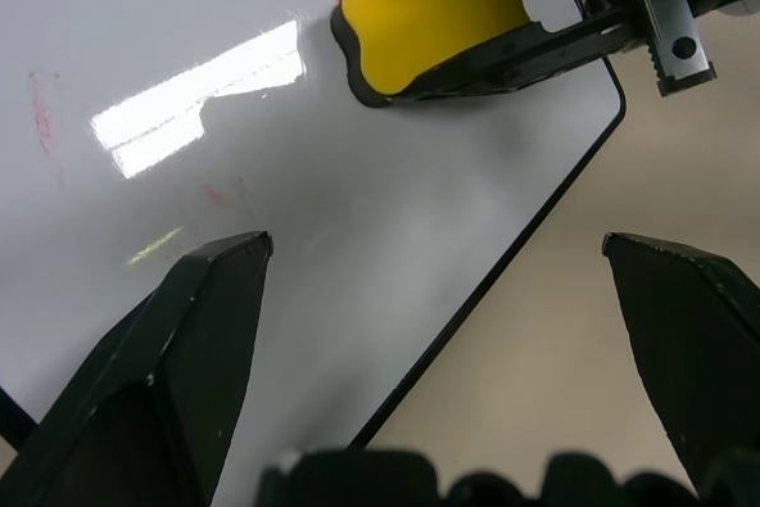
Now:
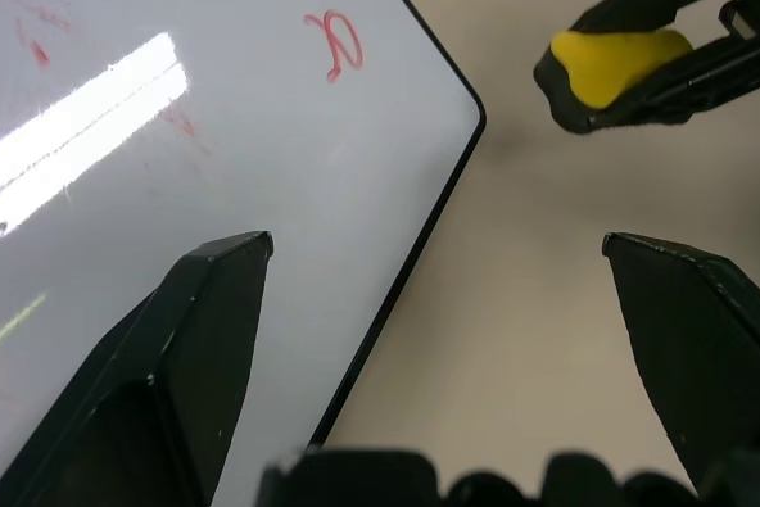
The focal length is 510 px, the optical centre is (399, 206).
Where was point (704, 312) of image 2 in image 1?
on the gripper
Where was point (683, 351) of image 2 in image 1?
on the gripper
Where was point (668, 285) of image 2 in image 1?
on the gripper
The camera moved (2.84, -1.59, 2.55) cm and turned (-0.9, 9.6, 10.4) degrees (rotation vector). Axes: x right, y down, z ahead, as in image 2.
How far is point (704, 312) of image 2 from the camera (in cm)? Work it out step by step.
Match in image 1: it moves with the camera, so can't triangulate
Depth by eye: about 7.2 cm
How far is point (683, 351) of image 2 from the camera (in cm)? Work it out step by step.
Match in image 1: it moves with the camera, so can't triangulate
Depth by eye: about 7.7 cm
